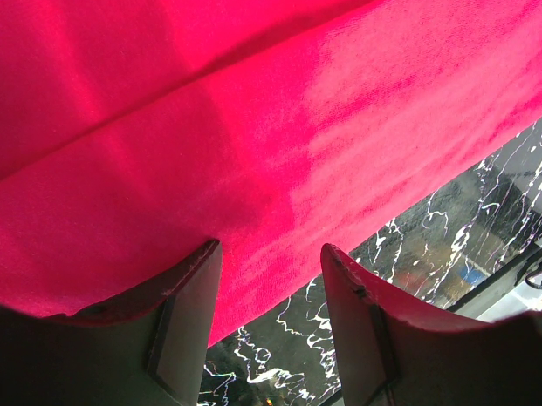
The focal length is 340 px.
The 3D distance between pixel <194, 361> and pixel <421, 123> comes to 14.7 centimetres.
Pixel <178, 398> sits 8.9 centimetres from the camera.
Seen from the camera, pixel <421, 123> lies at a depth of 16.8 centimetres.
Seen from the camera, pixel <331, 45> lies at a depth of 11.4 centimetres.
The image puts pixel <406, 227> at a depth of 24.4 centimetres.
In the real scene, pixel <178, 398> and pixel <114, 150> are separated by 7.1 centimetres, point to point.
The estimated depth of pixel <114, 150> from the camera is 9.9 centimetres.
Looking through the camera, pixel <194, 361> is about 10.6 centimetres away.
